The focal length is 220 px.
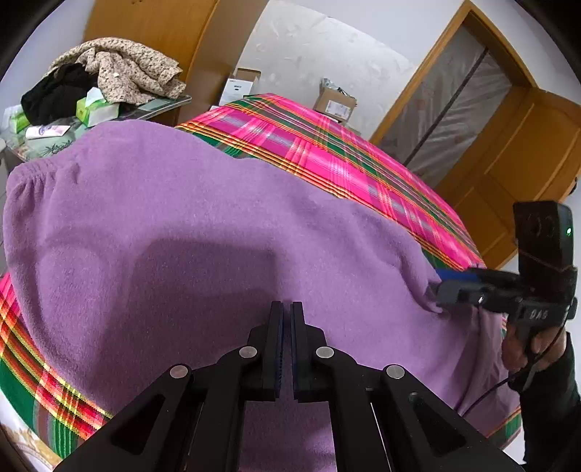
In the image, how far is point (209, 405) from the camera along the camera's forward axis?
4.9 cm

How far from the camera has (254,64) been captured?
38.61 inches

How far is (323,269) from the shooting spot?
0.150 m

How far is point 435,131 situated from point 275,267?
74.20 inches

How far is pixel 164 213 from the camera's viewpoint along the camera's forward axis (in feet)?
0.387

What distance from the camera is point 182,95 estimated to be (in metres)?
0.595

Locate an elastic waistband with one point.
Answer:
[32, 174]

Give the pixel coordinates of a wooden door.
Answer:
(515, 163)

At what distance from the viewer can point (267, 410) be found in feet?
0.289

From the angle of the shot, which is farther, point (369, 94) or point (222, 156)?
point (369, 94)

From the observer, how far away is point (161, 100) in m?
0.522

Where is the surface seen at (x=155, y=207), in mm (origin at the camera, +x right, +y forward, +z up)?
(-81, 117, 26)

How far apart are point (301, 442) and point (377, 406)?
56mm

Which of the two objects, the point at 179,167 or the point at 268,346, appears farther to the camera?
the point at 179,167

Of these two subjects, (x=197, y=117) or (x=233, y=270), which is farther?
(x=197, y=117)

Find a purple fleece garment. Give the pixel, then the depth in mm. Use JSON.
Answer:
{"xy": [203, 224], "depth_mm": 125}

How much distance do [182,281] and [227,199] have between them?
0.063m

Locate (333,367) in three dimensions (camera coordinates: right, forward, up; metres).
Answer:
(0.015, 0.068, -0.040)

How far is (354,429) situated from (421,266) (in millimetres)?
161

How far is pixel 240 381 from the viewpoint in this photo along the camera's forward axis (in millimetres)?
62

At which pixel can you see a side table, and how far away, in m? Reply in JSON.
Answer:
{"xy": [160, 105], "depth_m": 0.500}

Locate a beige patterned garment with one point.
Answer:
(127, 64)
